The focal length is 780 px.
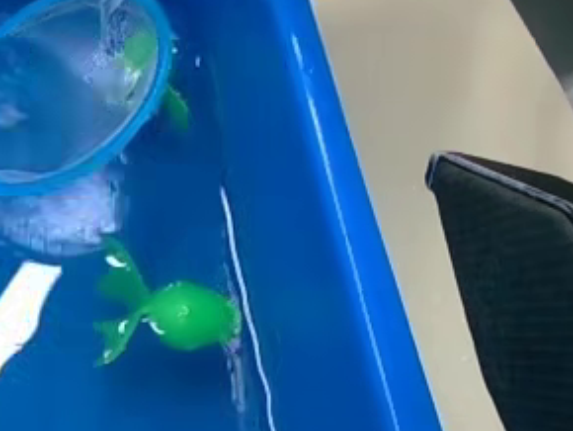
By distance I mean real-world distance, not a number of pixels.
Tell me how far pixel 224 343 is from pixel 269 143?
5.2 cm

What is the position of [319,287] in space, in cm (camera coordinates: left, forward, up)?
(-0.6, 17.2, -1.5)

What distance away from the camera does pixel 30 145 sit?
0.665 ft

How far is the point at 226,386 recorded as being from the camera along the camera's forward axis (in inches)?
7.92

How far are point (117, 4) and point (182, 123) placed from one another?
4.5 centimetres

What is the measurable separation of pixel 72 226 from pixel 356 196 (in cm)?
8.4

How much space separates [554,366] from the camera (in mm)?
81

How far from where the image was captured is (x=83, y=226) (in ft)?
0.693

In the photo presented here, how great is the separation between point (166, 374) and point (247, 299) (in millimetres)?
29

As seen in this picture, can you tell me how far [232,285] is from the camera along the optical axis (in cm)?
21.4

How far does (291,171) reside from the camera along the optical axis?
18.7 centimetres

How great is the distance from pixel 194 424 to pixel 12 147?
8.6 cm

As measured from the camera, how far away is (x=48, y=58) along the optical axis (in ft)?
0.687

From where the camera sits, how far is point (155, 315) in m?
0.195

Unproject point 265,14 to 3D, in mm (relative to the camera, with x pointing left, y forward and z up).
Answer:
(6, 202, 52)

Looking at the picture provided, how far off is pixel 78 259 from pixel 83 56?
0.185ft

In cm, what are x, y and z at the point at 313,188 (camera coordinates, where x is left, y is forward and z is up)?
(-0.5, 17.6, 0.6)

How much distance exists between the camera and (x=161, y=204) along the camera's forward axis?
0.222m
